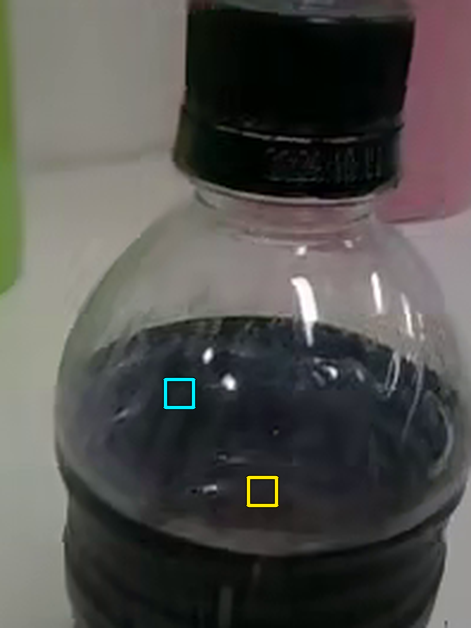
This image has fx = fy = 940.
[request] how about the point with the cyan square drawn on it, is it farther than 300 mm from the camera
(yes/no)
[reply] no
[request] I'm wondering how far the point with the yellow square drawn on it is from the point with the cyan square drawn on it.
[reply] 18 mm
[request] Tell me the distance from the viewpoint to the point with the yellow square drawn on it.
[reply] 126 mm
